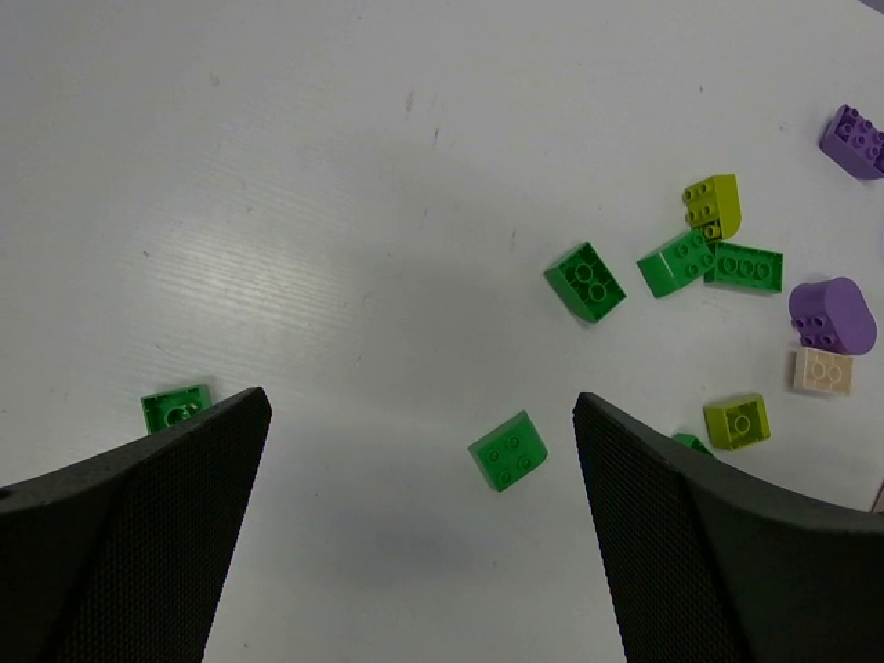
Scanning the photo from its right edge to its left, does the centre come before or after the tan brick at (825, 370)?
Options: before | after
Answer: after
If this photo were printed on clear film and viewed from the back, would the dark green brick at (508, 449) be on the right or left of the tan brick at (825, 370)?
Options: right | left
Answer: right
